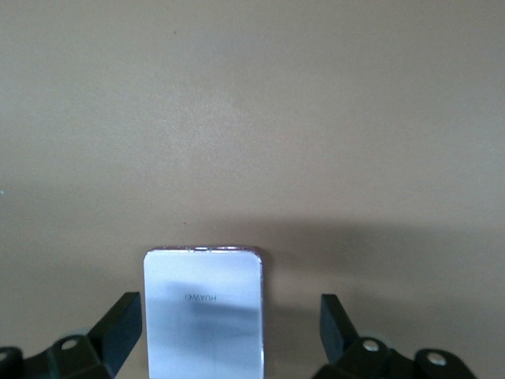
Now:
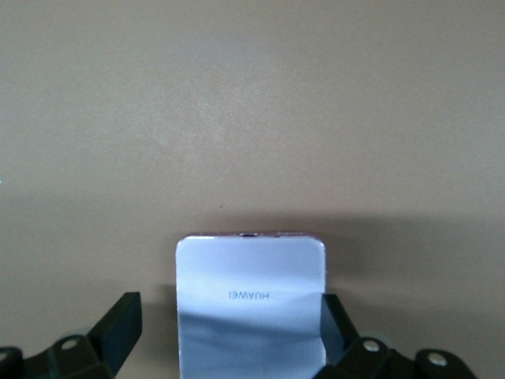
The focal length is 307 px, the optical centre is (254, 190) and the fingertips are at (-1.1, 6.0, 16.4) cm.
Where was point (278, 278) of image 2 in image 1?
[223, 284]
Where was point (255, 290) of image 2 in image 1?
[205, 294]
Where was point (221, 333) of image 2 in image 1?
[179, 327]
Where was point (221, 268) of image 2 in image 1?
[178, 276]
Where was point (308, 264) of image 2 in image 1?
[247, 274]
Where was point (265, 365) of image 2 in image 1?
[214, 354]
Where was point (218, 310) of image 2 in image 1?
[177, 309]
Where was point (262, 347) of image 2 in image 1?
[211, 340]
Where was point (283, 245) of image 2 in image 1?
[227, 258]
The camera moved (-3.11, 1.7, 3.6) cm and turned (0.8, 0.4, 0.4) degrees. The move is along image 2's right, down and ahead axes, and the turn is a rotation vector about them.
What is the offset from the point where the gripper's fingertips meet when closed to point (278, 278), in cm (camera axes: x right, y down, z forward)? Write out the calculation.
Match in image 1: (223, 284)
Lens distortion: small
Corrected for the turn = (223, 284) rotated by (-0.8, -0.4, -0.4) degrees = (221, 289)
Disparity in x = 221 − 278 = -57 px
Pixels from centre = 221 − 254 = -33 px
Depth = (focal length × move right − pixels from centre × move ahead) ÷ disparity = (307 × (-3.11) − (-33) × 3.6) ÷ (-57) = (-954.77 − (-118.8)) ÷ (-57) = -835.97 ÷ (-57) = 14.7 cm
Right of the camera = (x − centre x) × depth ÷ focal length = (278 − 254) × 14.7 ÷ 307 = 1.1 cm
Down from the camera = (y − centre y) × depth ÷ focal length = (278 − 190) × 14.7 ÷ 307 = 4.2 cm
From the fingertips = (right, down, depth) − fingertips = (1.1, 4.2, 14.7) − (-1.1, 6.0, 16.4) = (2.2, -1.8, -1.7) cm
Is that point where the fingertips would close? no
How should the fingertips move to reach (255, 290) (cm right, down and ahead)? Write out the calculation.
Match in image 1: (205, 294)
Lens distortion: small
Corrected for the turn = (205, 294) rotated by (-0.8, -0.4, -0.4) degrees = (203, 299)
Disparity in x = 203 − 255 = -52 px
Pixels from centre = 203 − 254 = -51 px
Depth = (focal length × move right − pixels from centre × move ahead) ÷ disparity = (307 × (-3.11) − (-51) × 3.6) ÷ (-52) = (-954.77 − (-183.6)) ÷ (-52) = -771.17 ÷ (-52) = 14.8 cm
Right of the camera = (x − centre x) × depth ÷ focal length = (255 − 254) × 14.8 ÷ 307 = 0.0 cm
Down from the camera = (y − centre y) × depth ÷ focal length = (290 − 190) × 14.8 ÷ 307 = 4.8 cm
From the fingertips = (right, down, depth) − fingertips = (0.0, 4.8, 14.8) − (-1.1, 6.0, 16.4) = (1.1, -1.2, -1.6) cm
Is that point where the fingertips would close? maybe
